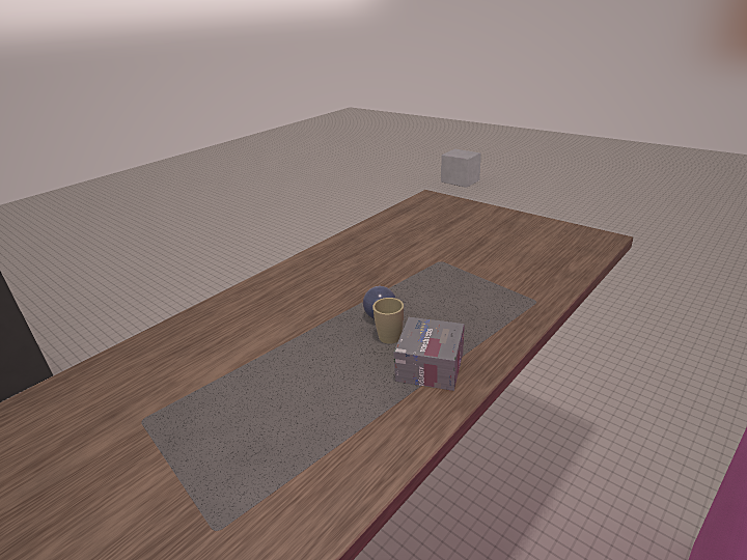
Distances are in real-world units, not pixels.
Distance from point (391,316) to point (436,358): 0.119 m
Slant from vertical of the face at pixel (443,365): 0°
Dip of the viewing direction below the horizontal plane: 30°
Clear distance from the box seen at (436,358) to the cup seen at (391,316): 0.015 m
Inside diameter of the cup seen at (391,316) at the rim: 0.044 m
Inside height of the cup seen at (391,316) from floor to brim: 0.060 m
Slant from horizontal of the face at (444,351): 0°
